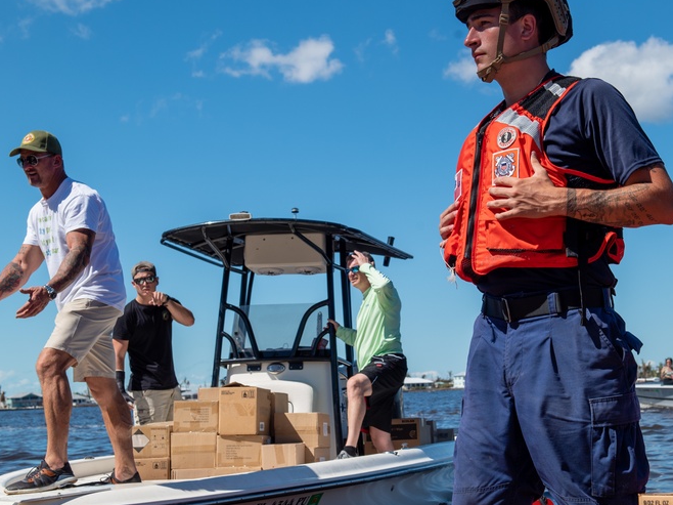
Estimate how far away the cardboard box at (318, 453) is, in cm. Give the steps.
Edges: (304, 456), (336, 455)
True size: about 25.2 cm
Size in the image = sqrt((336 - 304)^2 + (456 - 455)^2) = 32 px
Focal length: about 920 px
Distance from the camera = focal length * true size / size in the image = 920 * 25.2 / 32 = 724.5 cm
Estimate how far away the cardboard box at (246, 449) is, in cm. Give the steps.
Edges: (216, 441), (269, 441)
True size: about 39.4 cm
Size in the image = 269 - 216 = 53 px
Distance from the camera = focal length * true size / size in the image = 920 * 39.4 / 53 = 683.9 cm
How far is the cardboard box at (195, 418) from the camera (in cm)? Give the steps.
Edges: (173, 416), (218, 416)
True size: about 33.3 cm
Size in the image = 218 - 173 = 45 px
Distance from the camera = focal length * true size / size in the image = 920 * 33.3 / 45 = 680.8 cm
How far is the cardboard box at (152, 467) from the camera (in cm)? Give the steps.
Edges: (137, 469), (170, 468)
True size: about 25.2 cm
Size in the image = sqrt((170 - 137)^2 + (469 - 468)^2) = 33 px
Distance from the camera = focal length * true size / size in the image = 920 * 25.2 / 33 = 702.5 cm
